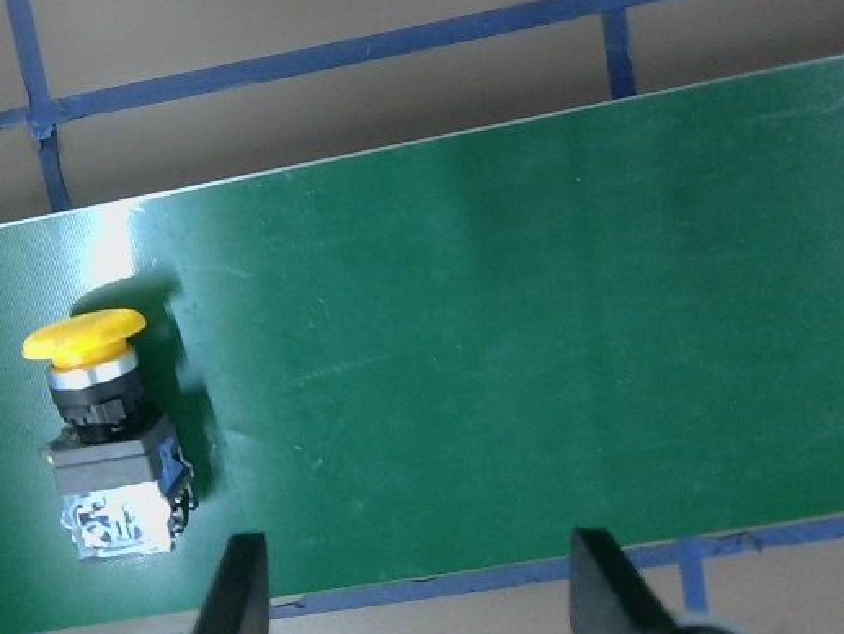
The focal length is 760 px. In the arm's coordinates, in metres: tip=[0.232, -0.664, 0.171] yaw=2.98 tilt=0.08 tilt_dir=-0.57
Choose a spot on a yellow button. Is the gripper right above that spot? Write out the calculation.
Yellow button: at (87, 340)
Going straight down, the gripper lands at: (417, 433)
Offset right in the image ≈ -0.106 m
Offset up in the image ≈ 0.036 m
Image right, in the arm's axes = (cos(yaw), sin(yaw)) = (cos(2.98), sin(2.98)) = (-0.987, 0.161)
Image up, in the arm's axes = (-sin(yaw), cos(yaw)) = (-0.161, -0.987)
Move = offset right × image right + offset up × image up = -0.106 × (-0.987, 0.161) + 0.036 × (-0.161, -0.987) = (0.099, -0.053) m
New position = tip + move = (0.232, -0.664) + (0.099, -0.053) = (0.331, -0.717) m
Distance to move = √(0.099² + (-0.053)²) = 0.112 m
Lined up (within 0.02 m)? 0.112 ≥ 0.02, so no
